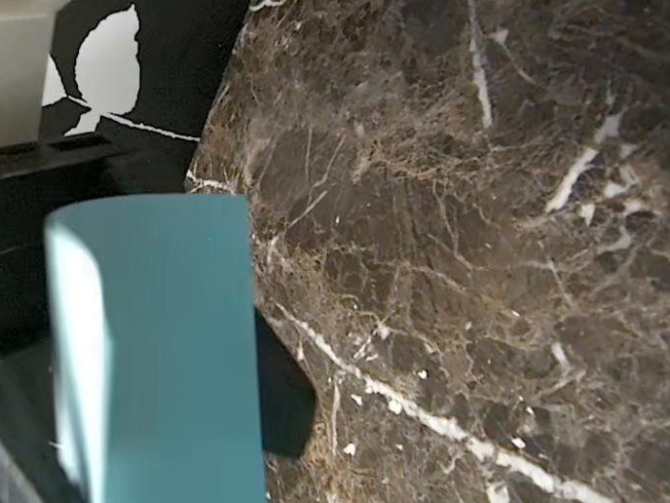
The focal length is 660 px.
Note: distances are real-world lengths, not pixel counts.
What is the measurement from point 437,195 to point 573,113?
70mm

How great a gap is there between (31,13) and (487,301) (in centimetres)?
23.2

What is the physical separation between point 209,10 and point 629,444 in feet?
1.772

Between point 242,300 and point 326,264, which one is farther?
point 326,264

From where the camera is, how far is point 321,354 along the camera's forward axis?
1.298ft

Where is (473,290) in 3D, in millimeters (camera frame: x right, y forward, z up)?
(52, 318, -14)

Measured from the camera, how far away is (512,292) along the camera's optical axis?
0.303m

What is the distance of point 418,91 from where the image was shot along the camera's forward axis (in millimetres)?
382

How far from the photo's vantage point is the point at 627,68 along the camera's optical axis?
287mm

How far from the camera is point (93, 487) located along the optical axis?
9.5 cm

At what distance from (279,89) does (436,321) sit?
0.847 feet

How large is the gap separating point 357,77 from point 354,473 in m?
0.218

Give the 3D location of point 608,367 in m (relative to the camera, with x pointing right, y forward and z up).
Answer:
(0.082, 0.266, -0.034)

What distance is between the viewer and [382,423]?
343 millimetres

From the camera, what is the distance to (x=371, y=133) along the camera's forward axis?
16.09 inches

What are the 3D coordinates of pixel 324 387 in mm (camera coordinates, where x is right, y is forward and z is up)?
(-9, 386, -68)

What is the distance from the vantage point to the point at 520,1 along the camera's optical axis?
0.337 m

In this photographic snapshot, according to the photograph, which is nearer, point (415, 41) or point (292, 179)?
point (415, 41)

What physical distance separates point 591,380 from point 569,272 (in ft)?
0.122

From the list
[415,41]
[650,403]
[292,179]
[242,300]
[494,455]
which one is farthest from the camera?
[292,179]

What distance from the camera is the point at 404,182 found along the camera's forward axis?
0.373 meters

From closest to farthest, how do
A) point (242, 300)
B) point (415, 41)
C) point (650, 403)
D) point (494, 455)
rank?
point (242, 300) → point (650, 403) → point (494, 455) → point (415, 41)

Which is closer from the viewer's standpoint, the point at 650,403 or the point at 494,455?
the point at 650,403
